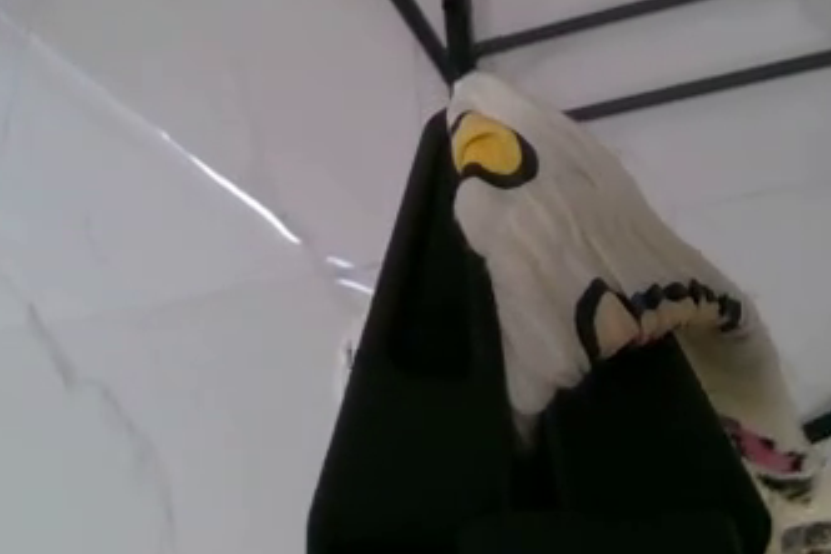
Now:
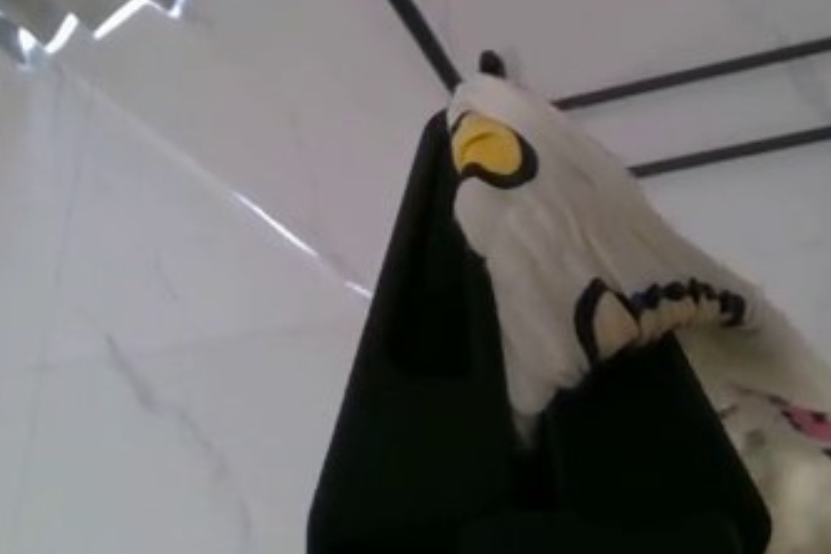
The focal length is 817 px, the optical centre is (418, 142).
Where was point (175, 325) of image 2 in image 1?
[103, 291]
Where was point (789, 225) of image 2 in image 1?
[795, 162]
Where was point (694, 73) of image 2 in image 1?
out of view
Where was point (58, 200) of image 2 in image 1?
out of view
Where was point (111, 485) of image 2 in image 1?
[24, 469]
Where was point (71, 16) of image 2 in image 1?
out of view
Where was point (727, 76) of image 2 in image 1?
out of view
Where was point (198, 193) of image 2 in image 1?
[134, 146]
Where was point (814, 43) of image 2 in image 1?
out of view
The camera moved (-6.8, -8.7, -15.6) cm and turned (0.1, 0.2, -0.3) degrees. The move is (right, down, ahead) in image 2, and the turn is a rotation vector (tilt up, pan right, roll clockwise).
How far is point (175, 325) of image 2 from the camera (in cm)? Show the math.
Match in image 1: (103, 291)
Lens distortion: small
With the camera's turn undone = (103, 291) rotated by (-0.1, -0.2, 0.3) degrees = (99, 291)
Shift in x = 99 - 175 = -76 px
Pixels from centre = 99 - 418 = -319 px
Depth = (focal length · move right - pixels from centre · move ahead) / shift = (817 · (-6.8) - (-319) · (-15.6)) / (-76) = (-5555.6 - 4976.4) / (-76) = -10532 / (-76) = 138.6 cm
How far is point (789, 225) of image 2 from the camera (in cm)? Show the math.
Match in image 1: (795, 162)
Lens distortion: small
With the camera's turn undone = (795, 162) rotated by (-0.1, -0.2, 0.3) degrees = (791, 165)
Shift in y = 165 - 225 = -60 px
Pixels from centre = 165 - 142 = 23 px
Depth = (focal length · move down - pixels from centre · move ahead) / shift = (817 · (-8.7) - 23 · (-15.6)) / (-60) = (-7107.9 - (-358.8)) / (-60) = -6749.1 / (-60) = 112.5 cm
